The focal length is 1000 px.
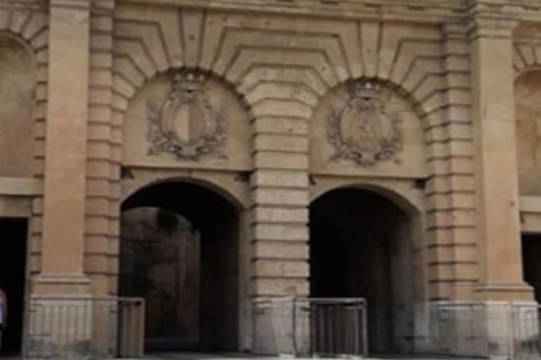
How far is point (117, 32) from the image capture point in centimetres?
2169

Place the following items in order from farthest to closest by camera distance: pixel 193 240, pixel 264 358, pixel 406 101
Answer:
pixel 193 240 > pixel 406 101 > pixel 264 358

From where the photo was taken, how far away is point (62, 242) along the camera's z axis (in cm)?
1990

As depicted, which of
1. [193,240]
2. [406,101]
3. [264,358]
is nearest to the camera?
[264,358]

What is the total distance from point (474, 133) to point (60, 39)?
31.3ft

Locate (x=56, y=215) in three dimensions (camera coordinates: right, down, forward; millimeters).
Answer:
(-4315, 722, 19970)

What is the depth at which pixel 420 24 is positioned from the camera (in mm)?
23514

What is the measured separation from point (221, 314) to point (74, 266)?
582cm

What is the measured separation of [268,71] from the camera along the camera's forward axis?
22.5m

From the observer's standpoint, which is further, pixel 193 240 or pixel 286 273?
pixel 193 240

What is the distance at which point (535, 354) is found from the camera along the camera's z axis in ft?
70.1

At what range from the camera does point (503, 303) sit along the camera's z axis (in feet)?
71.5

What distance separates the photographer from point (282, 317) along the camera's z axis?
2123cm

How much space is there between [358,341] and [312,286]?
24.9ft

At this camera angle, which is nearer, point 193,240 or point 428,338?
point 428,338

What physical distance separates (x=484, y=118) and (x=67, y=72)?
30.6 ft

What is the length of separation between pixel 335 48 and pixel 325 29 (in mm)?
496

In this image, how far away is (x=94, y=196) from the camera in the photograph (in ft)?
67.9

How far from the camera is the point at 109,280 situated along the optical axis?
68.3 ft

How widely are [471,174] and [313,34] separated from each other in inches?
190

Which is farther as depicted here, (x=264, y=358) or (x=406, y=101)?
(x=406, y=101)

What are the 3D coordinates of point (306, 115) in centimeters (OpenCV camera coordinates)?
(82, -145, 2258)

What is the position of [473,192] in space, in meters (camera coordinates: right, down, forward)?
(4.62, 0.29, 22.80)
